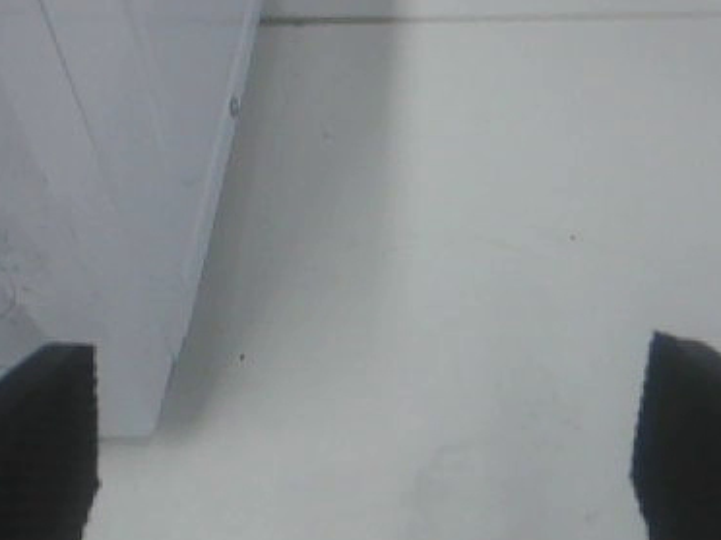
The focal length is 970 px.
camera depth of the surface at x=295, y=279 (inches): 16.2
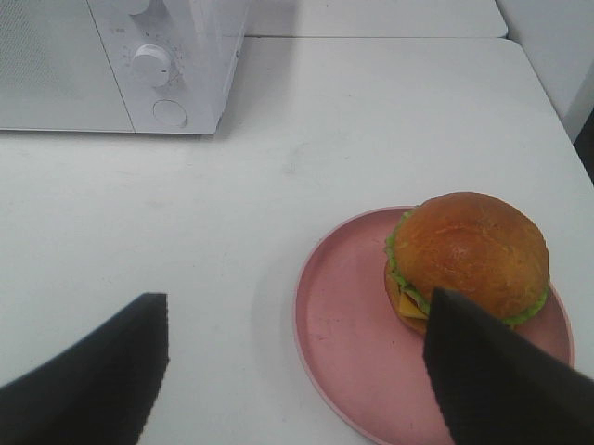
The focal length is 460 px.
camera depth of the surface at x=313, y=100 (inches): 23.4
